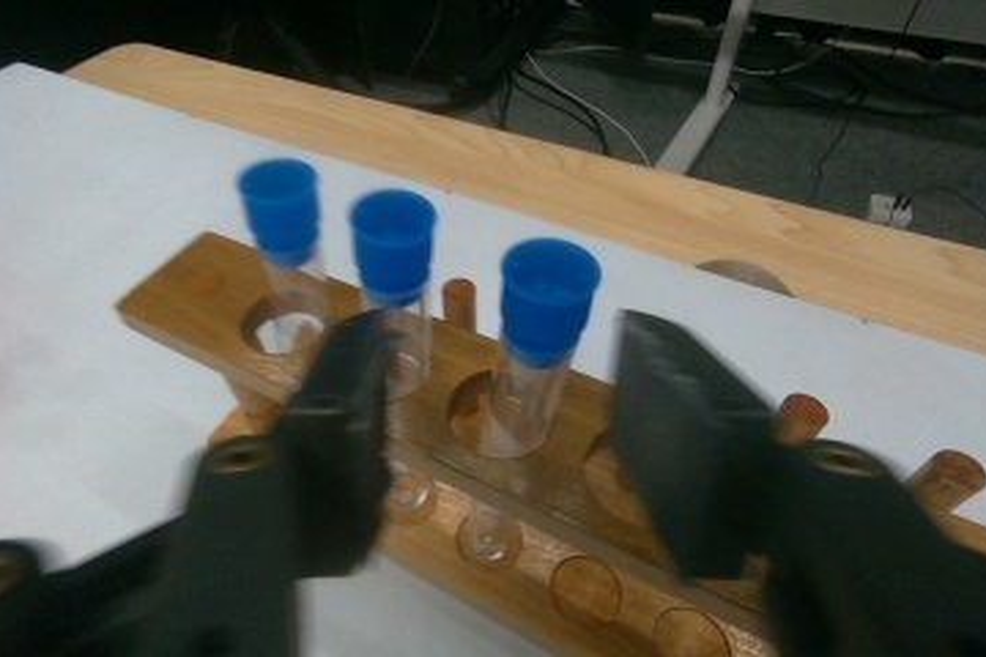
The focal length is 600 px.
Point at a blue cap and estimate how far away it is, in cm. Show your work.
Location: (551, 269)
Edges: (523, 360), (560, 242)
Span in pixels = √((560 − 523)² + (360 − 242)²) = 124 px
Real span ≈ 2.1 cm
Distance from the camera = focal length × real span ÷ span in pixels = 600 × 2.1 ÷ 124 = 10.2 cm
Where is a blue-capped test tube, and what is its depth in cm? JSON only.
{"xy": [393, 212], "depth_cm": 11.2}
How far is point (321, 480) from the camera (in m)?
0.075
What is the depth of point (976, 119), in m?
1.425
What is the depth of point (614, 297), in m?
0.263
